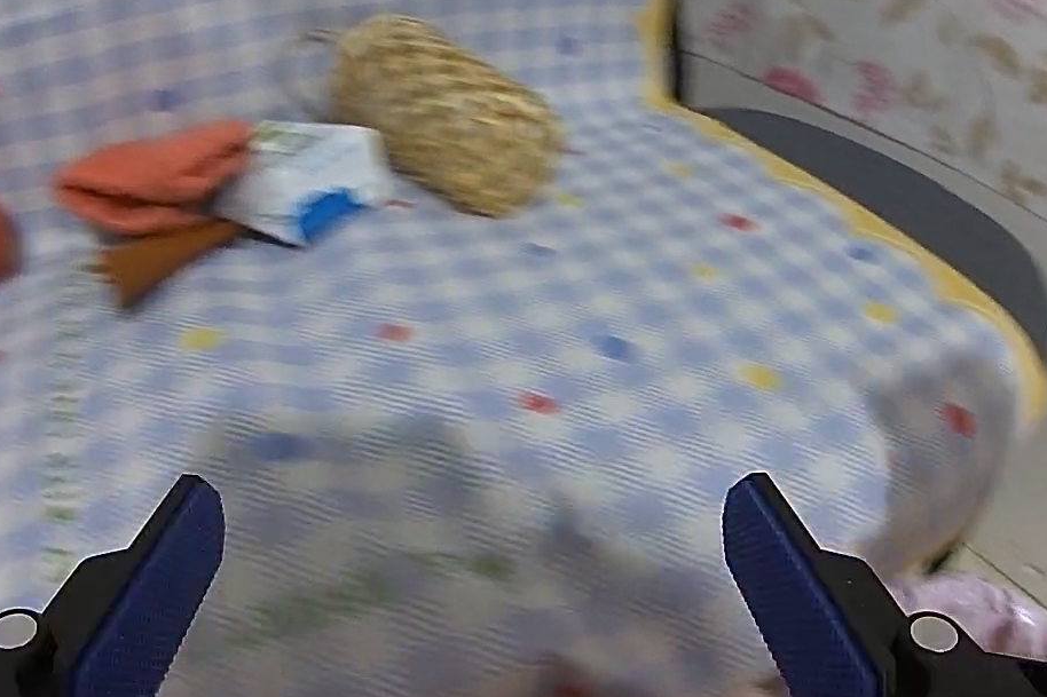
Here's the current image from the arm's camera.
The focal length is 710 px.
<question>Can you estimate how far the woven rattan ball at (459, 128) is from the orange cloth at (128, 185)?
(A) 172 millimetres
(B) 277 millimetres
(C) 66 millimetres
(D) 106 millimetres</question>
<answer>A</answer>
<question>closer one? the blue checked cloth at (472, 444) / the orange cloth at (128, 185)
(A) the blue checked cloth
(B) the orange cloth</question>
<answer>A</answer>
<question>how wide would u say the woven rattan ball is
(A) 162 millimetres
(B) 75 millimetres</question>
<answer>B</answer>
